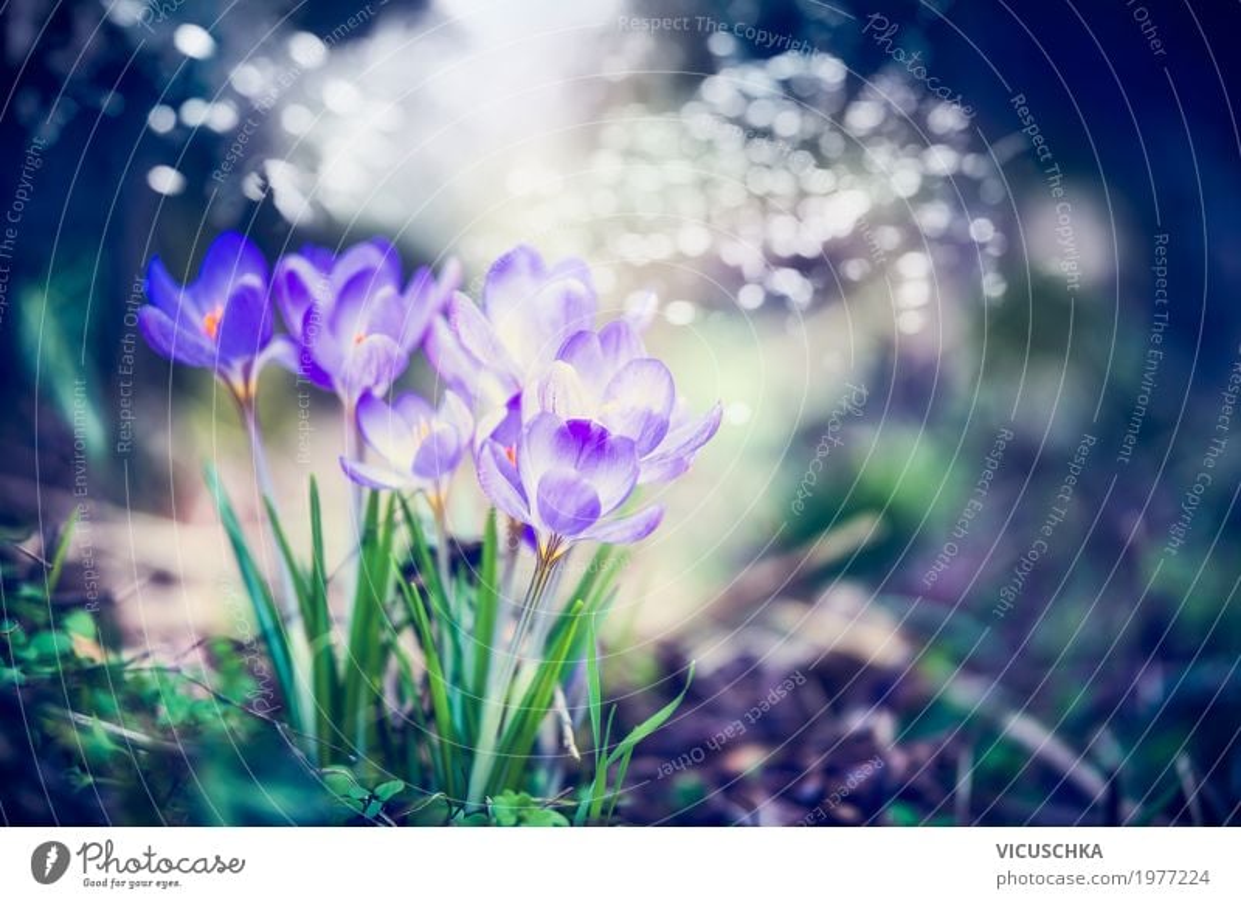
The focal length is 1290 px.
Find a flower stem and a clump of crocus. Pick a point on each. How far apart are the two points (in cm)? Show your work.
Flower stem: pixel (506, 683), depth ≈ 29.5 cm
Clump of crocus: pixel (528, 466), depth ≈ 27.9 cm
Gap in the image plane ≈ 5.0 cm
Depth gap = 29.5 - 27.9 = 1.6 cm
Straight-line distance = √(gap in the image plane² + depth gap²) = √(5.0² + 1.6²) = 5.2 cm
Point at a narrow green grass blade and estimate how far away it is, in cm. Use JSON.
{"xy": [320, 635], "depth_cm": 29.5}
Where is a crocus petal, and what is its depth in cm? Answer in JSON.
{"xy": [639, 402], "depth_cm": 28.1}
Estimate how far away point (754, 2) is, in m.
0.293
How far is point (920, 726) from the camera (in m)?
0.305
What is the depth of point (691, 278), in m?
0.296
